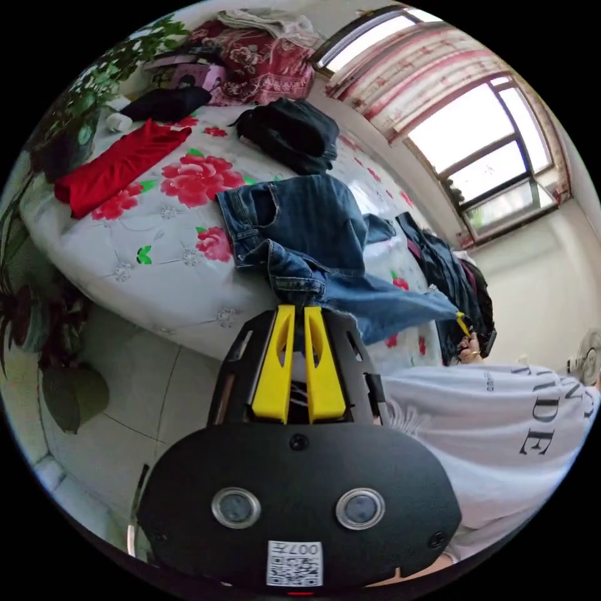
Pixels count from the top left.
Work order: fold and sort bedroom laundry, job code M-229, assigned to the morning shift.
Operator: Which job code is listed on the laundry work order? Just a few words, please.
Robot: Job code M-229
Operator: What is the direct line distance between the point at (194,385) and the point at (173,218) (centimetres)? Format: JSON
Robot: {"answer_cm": 83.7}
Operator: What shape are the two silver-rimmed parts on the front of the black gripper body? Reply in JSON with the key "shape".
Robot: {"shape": "round"}
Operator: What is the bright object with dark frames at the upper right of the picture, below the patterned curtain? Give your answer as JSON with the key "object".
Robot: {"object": "window"}
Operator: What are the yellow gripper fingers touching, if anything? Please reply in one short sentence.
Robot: They are at the waistband of a pair of blue jeans.
